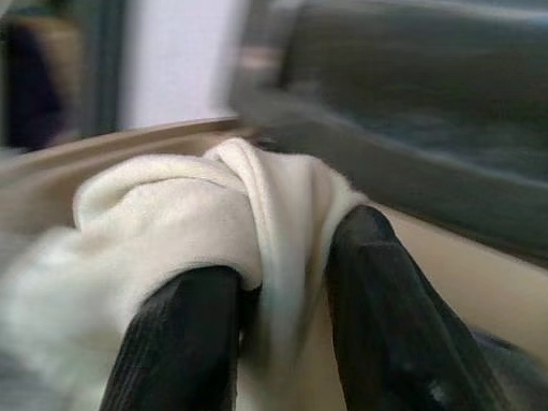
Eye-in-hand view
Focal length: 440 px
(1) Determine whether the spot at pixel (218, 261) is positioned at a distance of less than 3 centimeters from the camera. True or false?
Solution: False.
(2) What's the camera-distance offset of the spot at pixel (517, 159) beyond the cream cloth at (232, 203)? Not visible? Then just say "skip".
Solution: 25.2 centimeters.
